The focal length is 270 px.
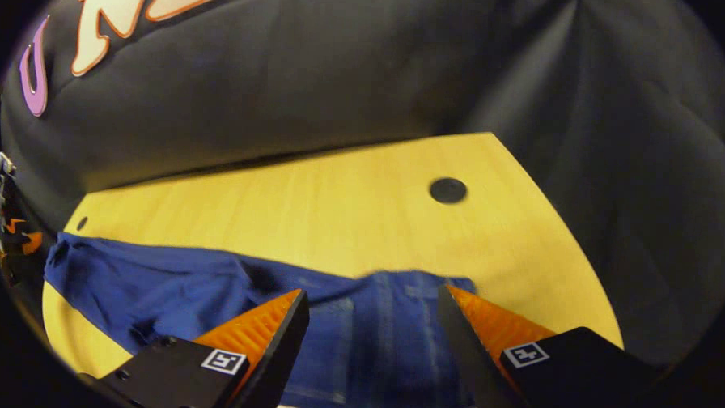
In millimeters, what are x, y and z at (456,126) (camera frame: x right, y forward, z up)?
(157, 394, 144)

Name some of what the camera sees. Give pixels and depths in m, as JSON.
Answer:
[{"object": "table", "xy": [339, 202], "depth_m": 0.342}]

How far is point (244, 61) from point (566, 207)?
731mm

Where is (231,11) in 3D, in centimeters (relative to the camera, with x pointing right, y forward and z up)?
(-17.4, 20.7, 27.1)

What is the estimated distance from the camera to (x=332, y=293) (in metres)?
0.23

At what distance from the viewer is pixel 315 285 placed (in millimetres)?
244

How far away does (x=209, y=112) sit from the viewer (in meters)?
0.32

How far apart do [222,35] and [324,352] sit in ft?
1.37

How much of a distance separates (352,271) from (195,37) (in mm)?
395

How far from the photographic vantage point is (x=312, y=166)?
1.330 ft

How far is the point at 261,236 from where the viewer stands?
31.0 centimetres

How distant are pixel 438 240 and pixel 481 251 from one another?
0.05 metres

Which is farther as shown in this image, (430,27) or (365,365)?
(430,27)

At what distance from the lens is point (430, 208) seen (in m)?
0.32

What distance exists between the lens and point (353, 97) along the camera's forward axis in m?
0.33

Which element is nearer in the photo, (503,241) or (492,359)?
(492,359)

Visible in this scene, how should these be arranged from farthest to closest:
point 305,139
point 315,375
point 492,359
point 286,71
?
point 305,139
point 286,71
point 315,375
point 492,359

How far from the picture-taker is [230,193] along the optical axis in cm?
38.0
